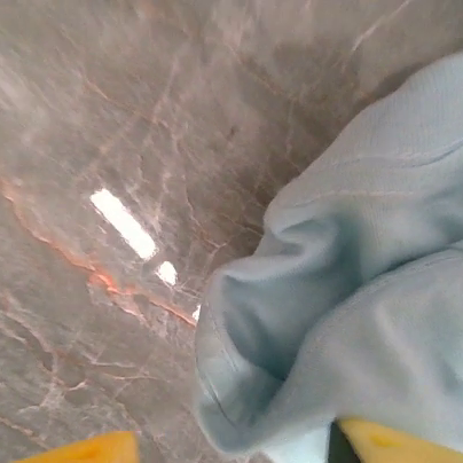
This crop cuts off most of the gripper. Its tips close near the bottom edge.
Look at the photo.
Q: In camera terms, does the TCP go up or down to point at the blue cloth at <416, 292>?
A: up
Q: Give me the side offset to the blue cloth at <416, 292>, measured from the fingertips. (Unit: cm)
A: right: 4.6 cm
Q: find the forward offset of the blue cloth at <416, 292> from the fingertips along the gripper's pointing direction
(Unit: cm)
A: 3.0 cm
